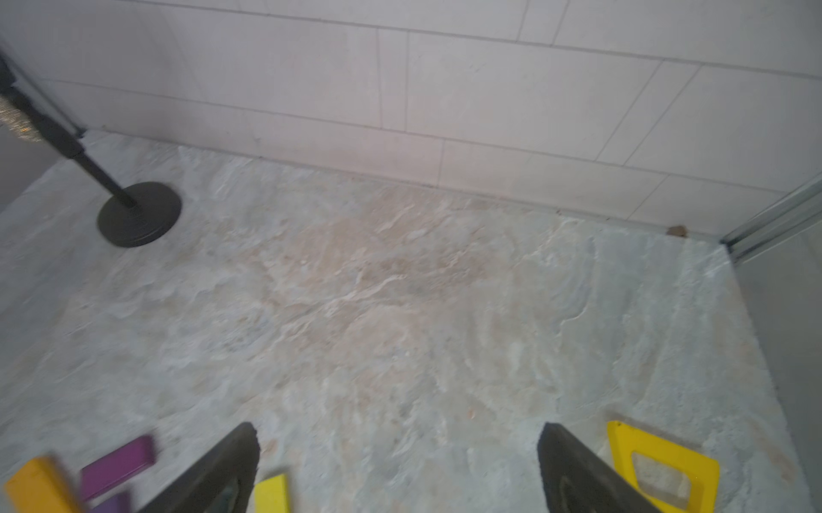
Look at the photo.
How far away is the purple block at (117,464) from the hand's fingertips? Use m. roughly 0.373m
What is the fingertip distance to the yellow block at (271,493)? Use m. roughly 0.270m
